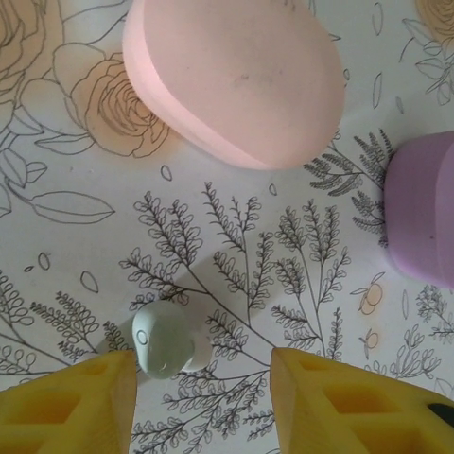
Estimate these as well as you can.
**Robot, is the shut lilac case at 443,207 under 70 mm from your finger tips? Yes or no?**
No

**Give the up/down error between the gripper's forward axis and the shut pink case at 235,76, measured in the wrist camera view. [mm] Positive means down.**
-67

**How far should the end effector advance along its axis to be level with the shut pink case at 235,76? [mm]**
19

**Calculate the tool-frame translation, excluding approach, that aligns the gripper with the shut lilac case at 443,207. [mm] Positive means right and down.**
(+81, -25)

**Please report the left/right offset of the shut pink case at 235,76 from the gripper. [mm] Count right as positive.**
+7

